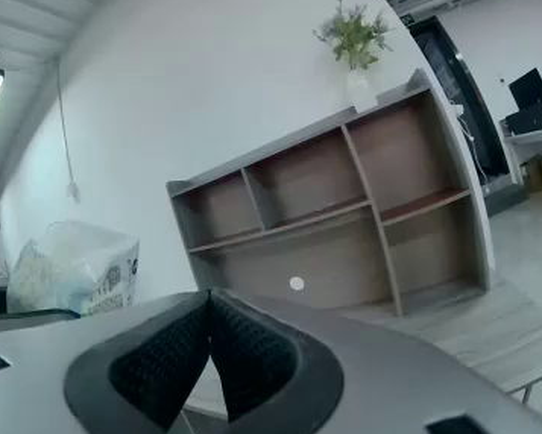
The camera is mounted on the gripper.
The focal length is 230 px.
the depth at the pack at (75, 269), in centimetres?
14.8 centimetres
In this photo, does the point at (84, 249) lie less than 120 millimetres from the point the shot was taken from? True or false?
false
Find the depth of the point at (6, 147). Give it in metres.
1.704 metres
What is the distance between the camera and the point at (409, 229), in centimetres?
68.5 centimetres
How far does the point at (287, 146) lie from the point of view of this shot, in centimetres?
62.8 centimetres
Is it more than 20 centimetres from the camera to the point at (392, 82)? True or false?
true
